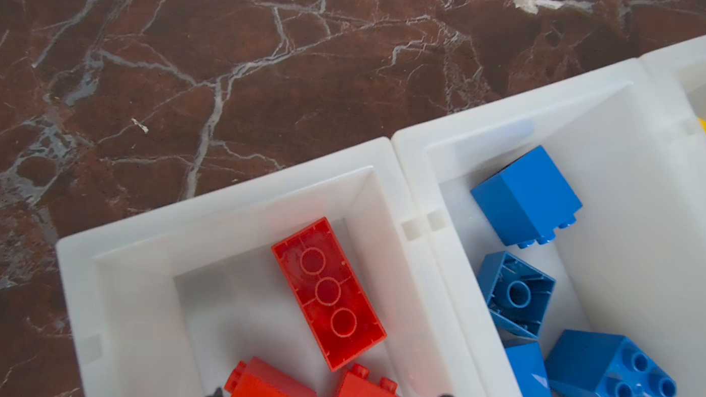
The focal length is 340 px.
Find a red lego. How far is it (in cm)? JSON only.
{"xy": [339, 314], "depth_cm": 17.2}
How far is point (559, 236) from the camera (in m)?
0.20
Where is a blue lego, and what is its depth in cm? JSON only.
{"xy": [528, 202], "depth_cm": 18.1}
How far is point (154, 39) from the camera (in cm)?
21.4
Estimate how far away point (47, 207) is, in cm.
18.8
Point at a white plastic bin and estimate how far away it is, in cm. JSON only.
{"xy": [650, 282], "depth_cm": 15.9}
